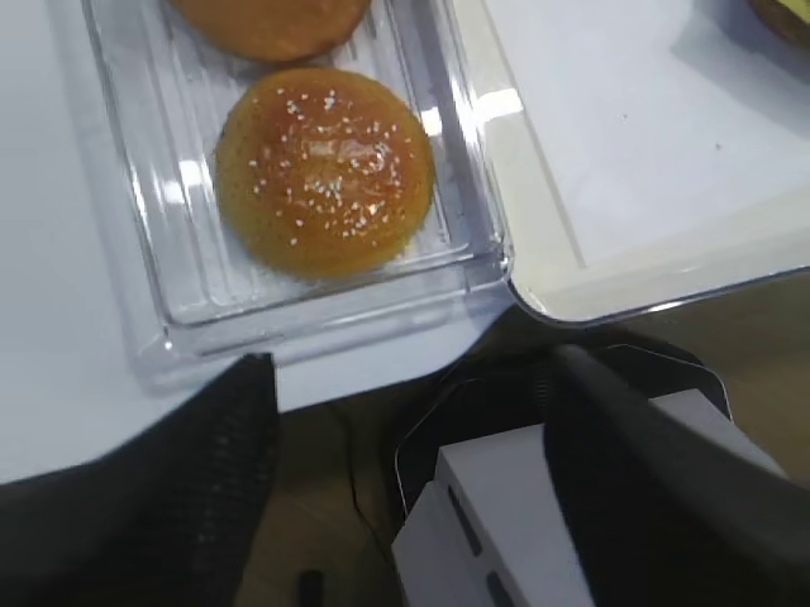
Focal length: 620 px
From the end effector fingertips to the duller seeded bun at <324, 172> it is 12.1cm.
